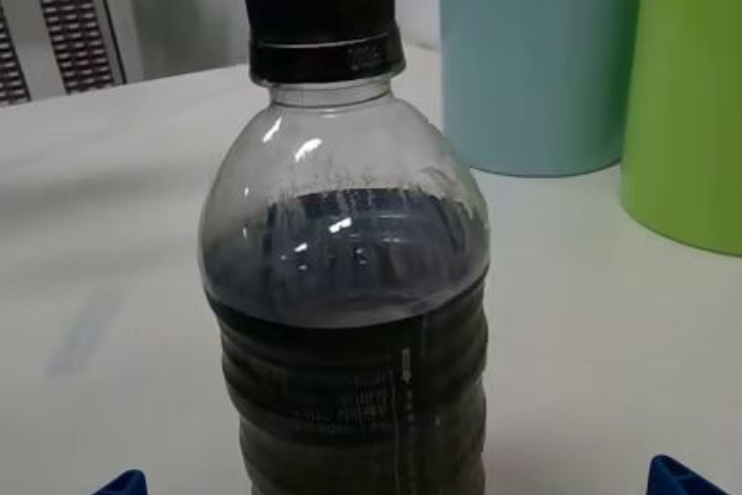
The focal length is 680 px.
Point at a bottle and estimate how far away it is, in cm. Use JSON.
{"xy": [341, 266], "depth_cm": 13.2}
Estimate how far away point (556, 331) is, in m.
0.332
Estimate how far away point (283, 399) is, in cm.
14.7
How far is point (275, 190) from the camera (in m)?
0.134
